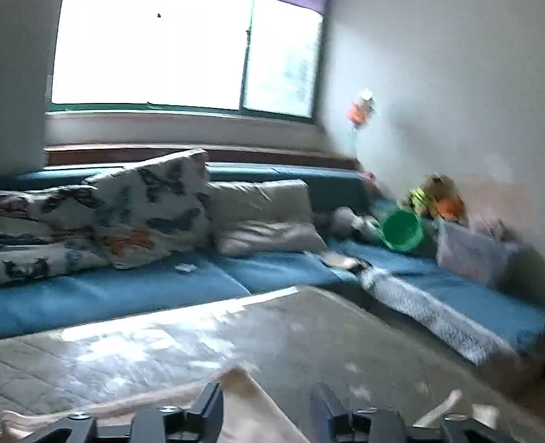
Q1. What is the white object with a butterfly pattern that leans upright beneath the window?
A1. It is a cushion.

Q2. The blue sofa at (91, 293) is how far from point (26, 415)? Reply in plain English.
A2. Going straight from point (26, 415) to the blue sofa at (91, 293) covers 1.04 m.

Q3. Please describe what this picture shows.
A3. The picture shows a room with a blue sofa beneath a bright window, several cushions and toys on the seating, a shiny table in front, and black gripper parts along the bottom edge.

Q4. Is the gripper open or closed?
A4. Open, with a visible gap.

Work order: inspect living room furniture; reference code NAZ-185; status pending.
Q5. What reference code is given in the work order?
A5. NAZ-185

